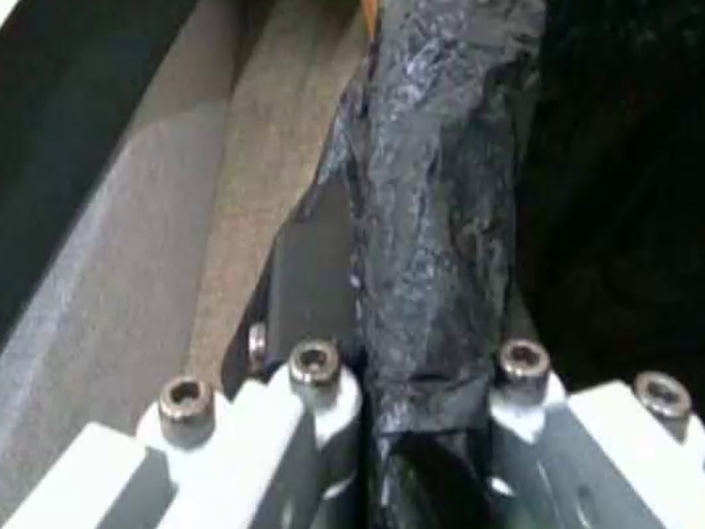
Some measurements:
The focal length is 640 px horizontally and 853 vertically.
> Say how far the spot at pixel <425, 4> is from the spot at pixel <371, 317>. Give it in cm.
4.3 cm.
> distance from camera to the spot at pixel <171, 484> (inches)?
3.4 in.
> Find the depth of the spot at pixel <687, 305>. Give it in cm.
21.7 cm.
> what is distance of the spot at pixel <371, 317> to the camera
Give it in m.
0.098 m.
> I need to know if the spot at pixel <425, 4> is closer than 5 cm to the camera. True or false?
False.
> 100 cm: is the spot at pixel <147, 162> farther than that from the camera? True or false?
False.
